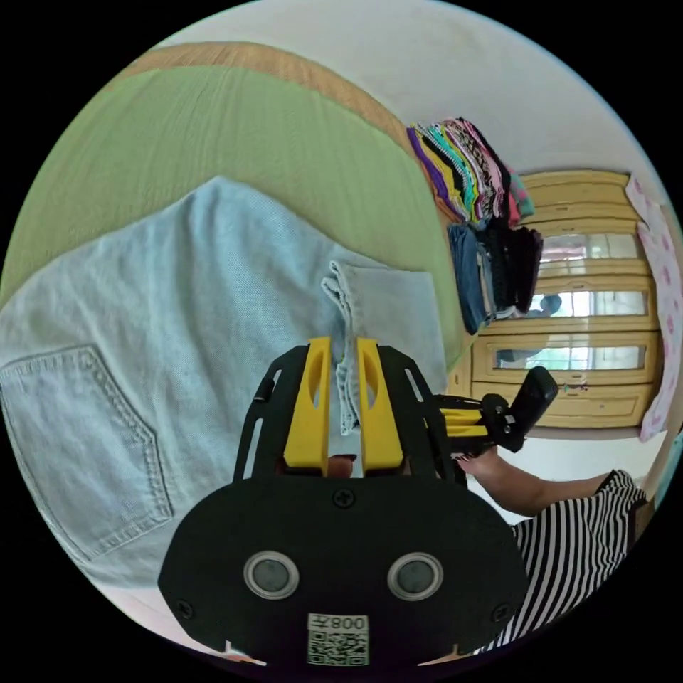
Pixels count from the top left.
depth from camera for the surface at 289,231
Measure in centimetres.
17.5

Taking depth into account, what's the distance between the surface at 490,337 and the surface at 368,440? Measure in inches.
66.0

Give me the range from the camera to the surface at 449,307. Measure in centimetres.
56.9

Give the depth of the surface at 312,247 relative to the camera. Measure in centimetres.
20.4

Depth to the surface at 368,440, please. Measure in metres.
0.069

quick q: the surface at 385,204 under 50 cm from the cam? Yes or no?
yes

